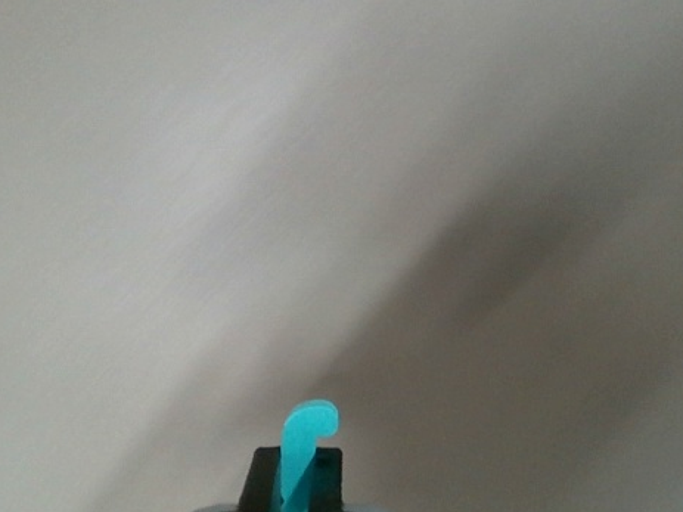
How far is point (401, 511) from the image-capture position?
0.689 feet

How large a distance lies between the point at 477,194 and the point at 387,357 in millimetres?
65

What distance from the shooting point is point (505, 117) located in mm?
191

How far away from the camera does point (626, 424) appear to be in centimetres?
20.5

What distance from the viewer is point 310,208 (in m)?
0.20

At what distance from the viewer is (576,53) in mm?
188

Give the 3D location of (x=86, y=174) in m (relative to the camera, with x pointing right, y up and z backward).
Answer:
(-0.087, 0.028, -0.194)

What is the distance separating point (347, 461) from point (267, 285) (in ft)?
0.23

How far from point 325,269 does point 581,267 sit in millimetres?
88

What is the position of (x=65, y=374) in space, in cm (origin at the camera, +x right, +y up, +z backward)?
(-10.0, -4.3, -20.3)

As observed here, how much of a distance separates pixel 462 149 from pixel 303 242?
2.45 inches

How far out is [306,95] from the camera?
190 mm

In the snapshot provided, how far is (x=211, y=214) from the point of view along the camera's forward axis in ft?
0.64

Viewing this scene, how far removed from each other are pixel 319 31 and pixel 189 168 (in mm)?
63

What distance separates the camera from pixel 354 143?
0.631 feet

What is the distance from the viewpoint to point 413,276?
0.651 feet

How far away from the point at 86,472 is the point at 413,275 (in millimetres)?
141

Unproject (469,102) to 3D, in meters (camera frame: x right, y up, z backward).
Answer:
(0.042, 0.051, -0.191)
